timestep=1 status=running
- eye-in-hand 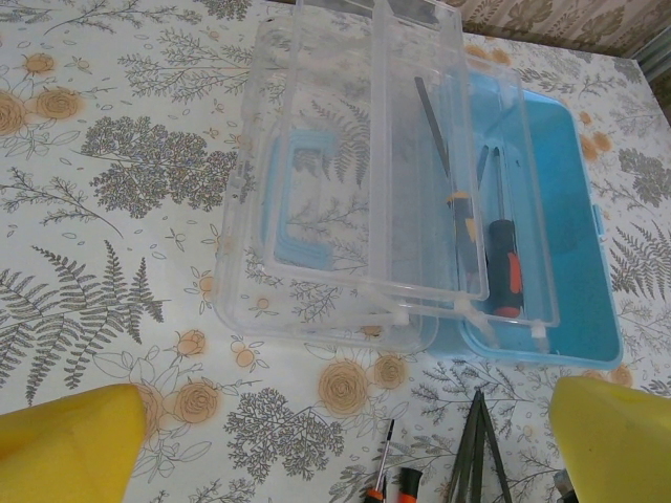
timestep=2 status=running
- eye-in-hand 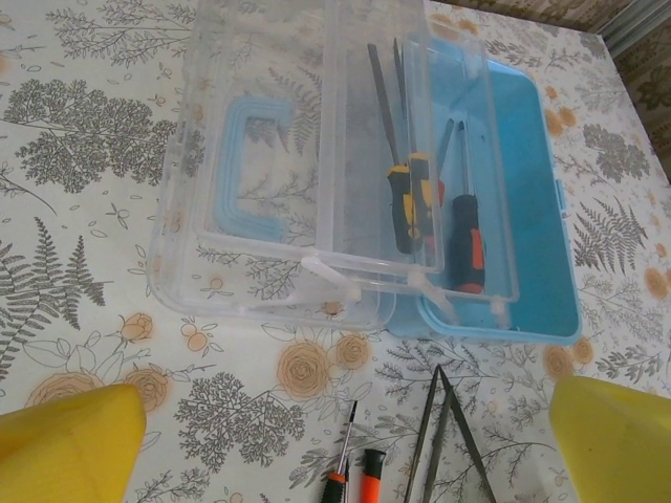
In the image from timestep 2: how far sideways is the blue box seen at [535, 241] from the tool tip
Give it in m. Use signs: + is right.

+0.178

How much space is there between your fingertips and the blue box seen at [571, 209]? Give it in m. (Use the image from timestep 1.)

0.377

